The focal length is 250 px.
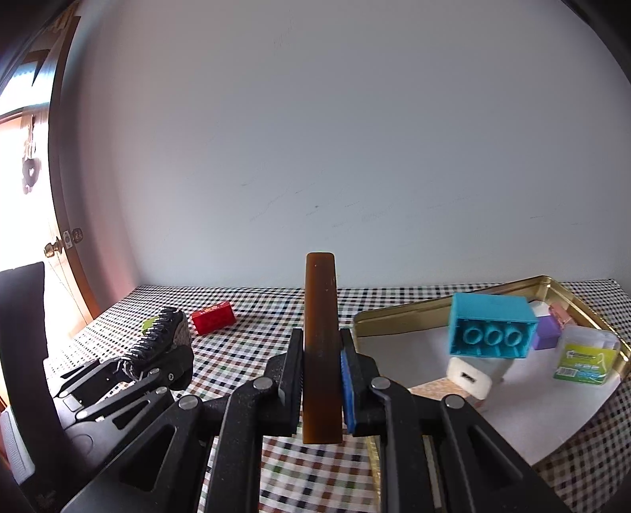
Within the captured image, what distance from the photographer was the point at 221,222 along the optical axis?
1.436ft

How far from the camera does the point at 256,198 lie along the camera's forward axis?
402 mm

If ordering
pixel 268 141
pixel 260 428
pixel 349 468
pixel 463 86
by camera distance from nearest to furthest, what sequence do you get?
pixel 260 428 → pixel 349 468 → pixel 463 86 → pixel 268 141

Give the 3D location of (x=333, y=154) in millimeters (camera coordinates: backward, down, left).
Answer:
(-342, -152, -26)

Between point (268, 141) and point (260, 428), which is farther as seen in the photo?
point (268, 141)

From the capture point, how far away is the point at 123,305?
47.3cm

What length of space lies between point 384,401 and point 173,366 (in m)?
0.169

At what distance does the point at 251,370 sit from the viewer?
0.275 meters

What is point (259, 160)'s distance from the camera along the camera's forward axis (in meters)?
0.374

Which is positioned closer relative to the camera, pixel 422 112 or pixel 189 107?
pixel 422 112

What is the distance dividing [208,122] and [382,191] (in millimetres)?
325

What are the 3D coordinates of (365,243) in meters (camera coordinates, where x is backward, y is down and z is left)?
(-0.385, -0.022, -0.079)

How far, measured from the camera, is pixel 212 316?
35.5cm

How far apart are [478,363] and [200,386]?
296 mm

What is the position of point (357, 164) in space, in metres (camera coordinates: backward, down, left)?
(-0.339, -0.136, -0.061)

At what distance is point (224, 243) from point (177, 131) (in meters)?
0.257

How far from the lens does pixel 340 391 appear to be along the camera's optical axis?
0.306 feet

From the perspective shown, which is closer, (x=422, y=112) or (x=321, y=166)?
(x=422, y=112)

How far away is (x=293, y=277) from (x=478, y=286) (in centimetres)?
33.4

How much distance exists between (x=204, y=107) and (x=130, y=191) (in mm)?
305

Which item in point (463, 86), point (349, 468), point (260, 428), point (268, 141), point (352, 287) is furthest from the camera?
point (352, 287)

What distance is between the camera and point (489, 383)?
0.383 ft

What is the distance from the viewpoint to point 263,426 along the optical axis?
63mm
